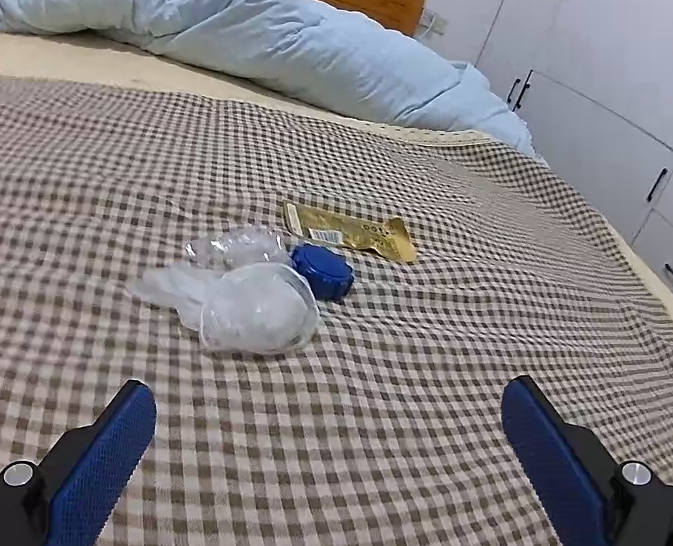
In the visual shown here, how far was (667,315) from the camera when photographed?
0.552 m

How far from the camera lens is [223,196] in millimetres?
383

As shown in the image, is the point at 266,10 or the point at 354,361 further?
the point at 266,10

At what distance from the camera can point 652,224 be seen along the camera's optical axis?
1.098m

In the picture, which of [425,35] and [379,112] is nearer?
[379,112]

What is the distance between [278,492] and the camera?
18.5cm

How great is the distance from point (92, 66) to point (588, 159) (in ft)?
5.054

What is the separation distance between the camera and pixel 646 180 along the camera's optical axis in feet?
3.667

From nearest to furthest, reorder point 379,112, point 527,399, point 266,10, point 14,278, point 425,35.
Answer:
point 527,399, point 14,278, point 266,10, point 379,112, point 425,35

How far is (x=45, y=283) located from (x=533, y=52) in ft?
6.545

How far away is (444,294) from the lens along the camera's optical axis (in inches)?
15.08

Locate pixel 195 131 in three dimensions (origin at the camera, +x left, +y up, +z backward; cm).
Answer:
(17.5, 17.7, -50.3)

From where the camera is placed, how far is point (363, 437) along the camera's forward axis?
230 mm

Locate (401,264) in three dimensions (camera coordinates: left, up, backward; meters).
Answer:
(-0.060, 0.008, -0.405)

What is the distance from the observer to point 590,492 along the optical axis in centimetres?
6.5

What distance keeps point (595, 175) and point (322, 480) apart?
1.526 m

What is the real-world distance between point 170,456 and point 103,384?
0.054 meters

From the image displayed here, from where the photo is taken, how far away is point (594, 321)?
44.6cm

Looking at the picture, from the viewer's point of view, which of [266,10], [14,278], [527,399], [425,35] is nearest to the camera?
[527,399]

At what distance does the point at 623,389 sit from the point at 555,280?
16.3 centimetres

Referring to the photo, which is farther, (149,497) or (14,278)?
(14,278)

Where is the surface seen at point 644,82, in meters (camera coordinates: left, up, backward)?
(-1.051, 0.636, -1.096)
